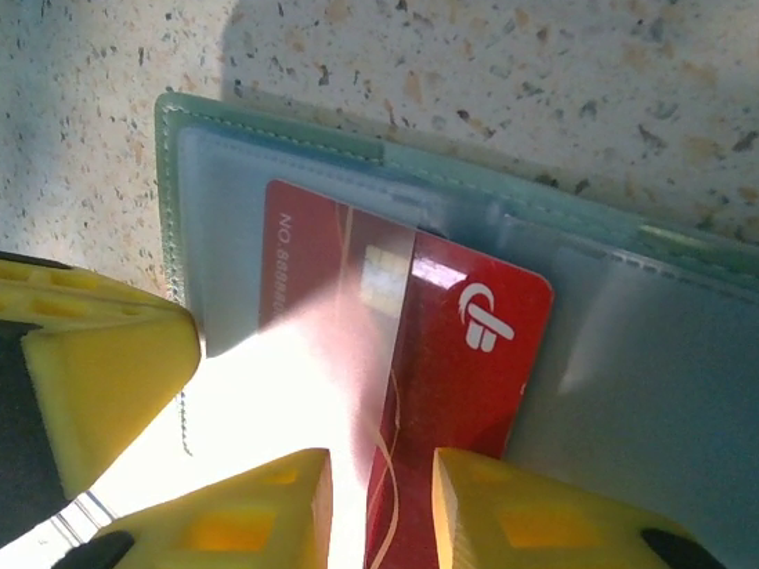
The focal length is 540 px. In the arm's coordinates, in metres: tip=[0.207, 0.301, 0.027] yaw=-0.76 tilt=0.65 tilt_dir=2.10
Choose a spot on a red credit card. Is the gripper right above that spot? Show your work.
Red credit card: at (437, 321)
Spot straight below the gripper: (409, 451)
Error right in the picture ~ 0.005 m
Error up in the picture ~ 0.027 m
Picture right, in the arm's axes = (cos(yaw), sin(yaw)) = (cos(-0.76), sin(-0.76)) = (0.725, -0.689)
Picture up, in the arm's axes = (-sin(yaw), cos(yaw)) = (0.689, 0.725)
Move = error right * picture right + error up * picture up = 0.005 * (0.725, -0.689) + 0.027 * (0.689, 0.725) = (0.022, 0.016) m
Goal = tip + move = (0.207, 0.301) + (0.022, 0.016) = (0.229, 0.317) m
Distance to move = sqrt(0.022**2 + 0.016**2) = 0.027 m
Lined up (within 0.02 m)? 0.027 >= 0.02, so no
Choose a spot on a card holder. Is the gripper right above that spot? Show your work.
Card holder: at (668, 403)
Spot straight below the gripper: (409, 451)
Error right in the picture ~ 0.039 m
Error up in the picture ~ 0.020 m
Picture right, in the arm's axes = (cos(yaw), sin(yaw)) = (cos(-0.76), sin(-0.76)) = (0.725, -0.689)
Picture up, in the arm's axes = (-sin(yaw), cos(yaw)) = (0.689, 0.725)
Move = error right * picture right + error up * picture up = 0.039 * (0.725, -0.689) + 0.020 * (0.689, 0.725) = (0.042, -0.012) m
Goal = tip + move = (0.207, 0.301) + (0.042, -0.012) = (0.249, 0.289) m
Distance to move = sqrt(0.042**2 + (-0.012)**2) = 0.044 m
Lined up (within 0.02 m)? 0.044 >= 0.02, so no
